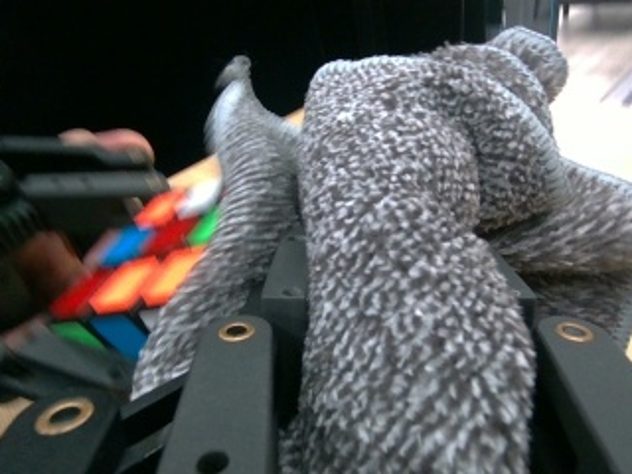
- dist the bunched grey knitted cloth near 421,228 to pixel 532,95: 0.061 meters.
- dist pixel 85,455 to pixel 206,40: 1.093 meters.
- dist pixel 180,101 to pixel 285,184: 0.987 meters.
